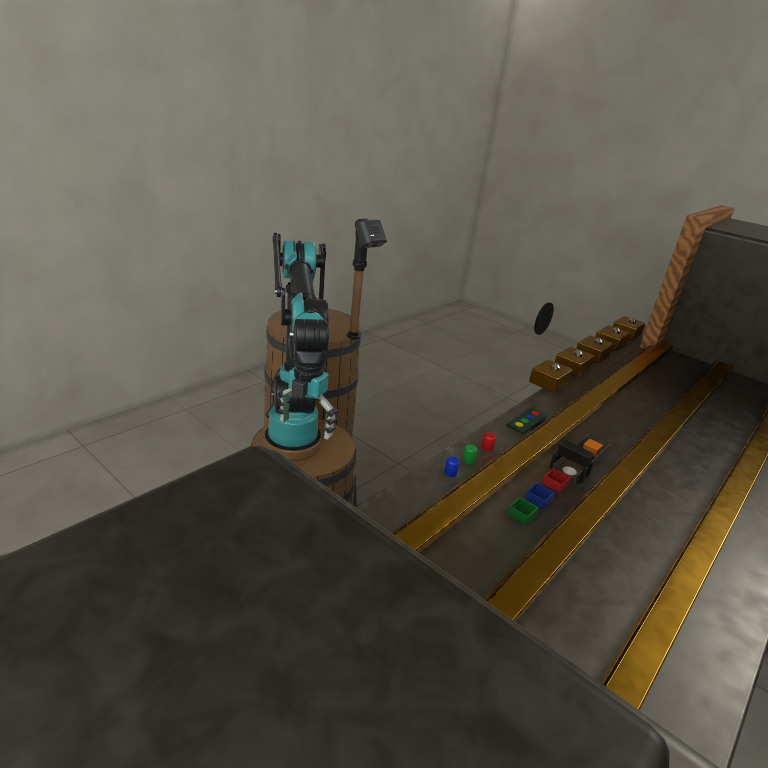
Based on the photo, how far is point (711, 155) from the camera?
12.941ft

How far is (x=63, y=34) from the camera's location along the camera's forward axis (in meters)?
2.394

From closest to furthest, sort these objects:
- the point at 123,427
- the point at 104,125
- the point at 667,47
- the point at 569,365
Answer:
the point at 569,365, the point at 104,125, the point at 123,427, the point at 667,47

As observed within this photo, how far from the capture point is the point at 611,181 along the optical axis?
14.540 ft

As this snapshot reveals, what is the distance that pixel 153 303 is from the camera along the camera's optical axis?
3.199 m

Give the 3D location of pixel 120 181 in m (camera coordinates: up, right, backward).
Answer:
(1.008, -1.312, -2.803)

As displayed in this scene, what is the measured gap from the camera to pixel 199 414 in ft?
11.103

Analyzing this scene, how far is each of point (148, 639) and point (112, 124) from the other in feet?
9.171

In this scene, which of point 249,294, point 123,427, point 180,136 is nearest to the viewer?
point 180,136

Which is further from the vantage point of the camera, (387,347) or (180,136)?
(387,347)

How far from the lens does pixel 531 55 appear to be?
455.5 centimetres

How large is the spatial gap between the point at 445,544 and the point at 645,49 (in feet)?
13.668

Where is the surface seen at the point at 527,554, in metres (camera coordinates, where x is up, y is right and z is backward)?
(-0.429, 0.361, -1.416)

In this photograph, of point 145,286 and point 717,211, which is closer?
point 717,211

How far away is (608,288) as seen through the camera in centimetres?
469.3

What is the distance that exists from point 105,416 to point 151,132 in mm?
1575

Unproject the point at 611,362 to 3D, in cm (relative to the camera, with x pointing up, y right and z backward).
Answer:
(10.0, 105.5, -261.0)

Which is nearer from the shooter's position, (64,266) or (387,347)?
(64,266)

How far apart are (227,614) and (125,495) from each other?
239.4 cm

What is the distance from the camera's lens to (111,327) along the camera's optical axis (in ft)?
10.065

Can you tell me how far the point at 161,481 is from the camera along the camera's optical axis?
2.821 metres

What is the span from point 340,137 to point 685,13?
248.5cm

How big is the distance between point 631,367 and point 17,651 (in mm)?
2481
